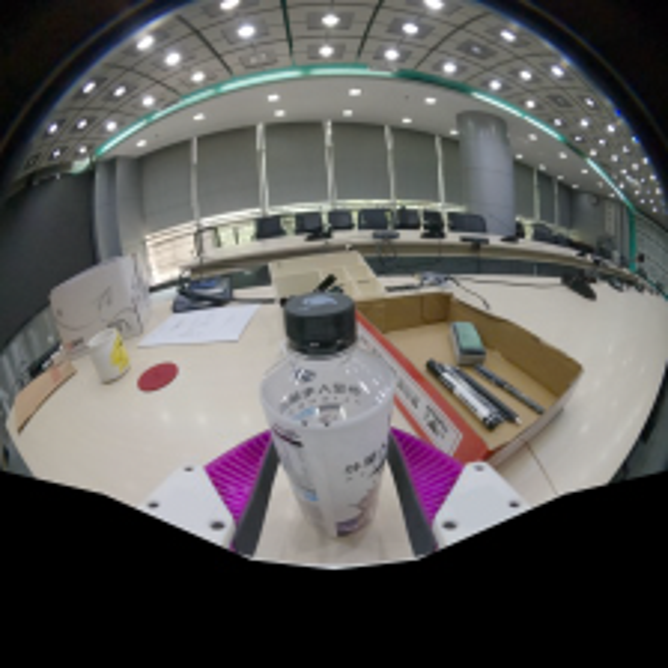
Ranking the spot at pixel 228,281 and the light table at pixel 180,404 by distance from the camera, which comes out farther? the spot at pixel 228,281
Which is farther out, the spot at pixel 475,320 or the spot at pixel 448,129? the spot at pixel 448,129
The spot at pixel 231,216 and the spot at pixel 132,427: which one is nearer to the camera? the spot at pixel 132,427
Is the spot at pixel 520,448 at less than 0.1 m from the camera? (yes/no) no
What distance is the spot at pixel 228,144 from the camera at (meters)? about 3.764 m
